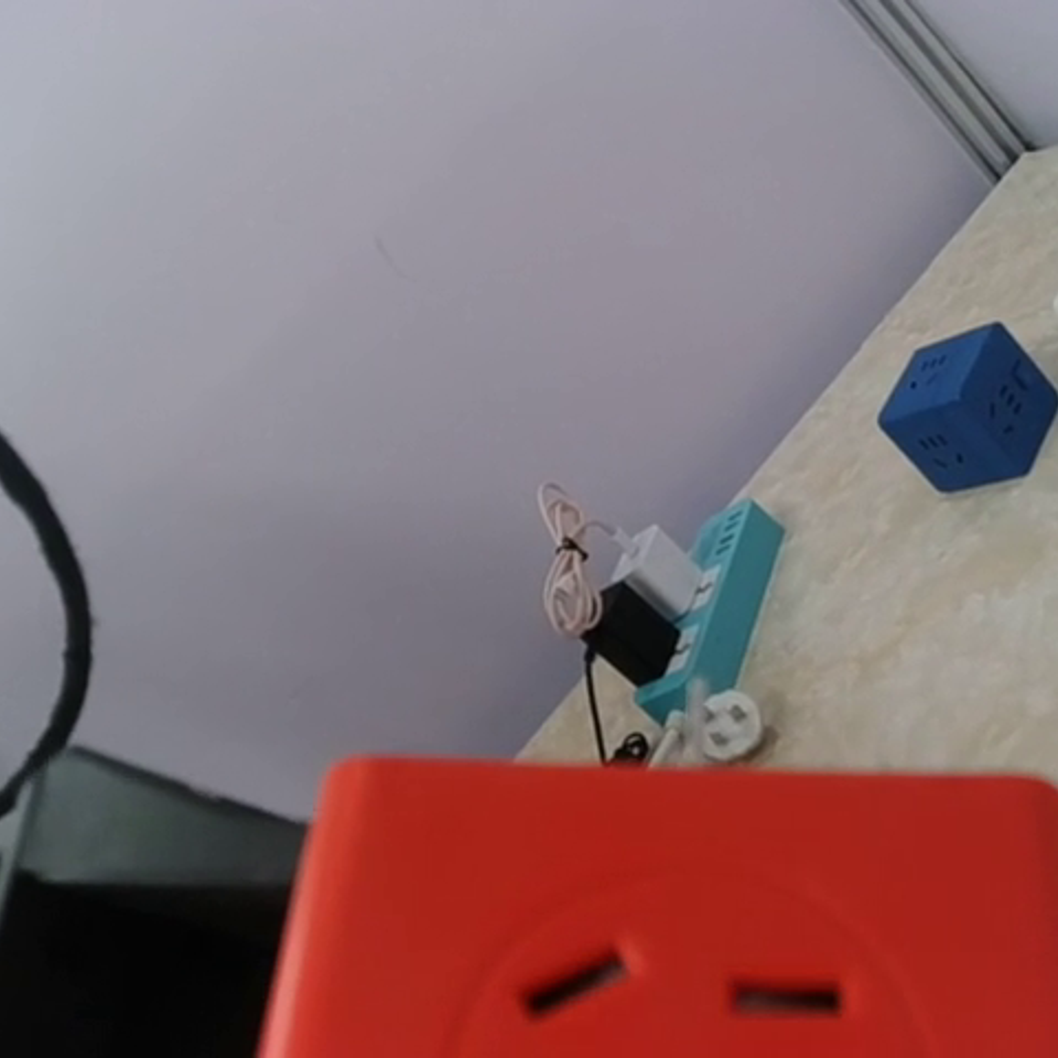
How wide do my fingers need to spread to hold the blue cube socket at 970,406? A rough figure will do.
3 inches.
how far away is the teal power strip at 737,545 from the red cube socket at 492,909
A rough figure will do.
24 inches.
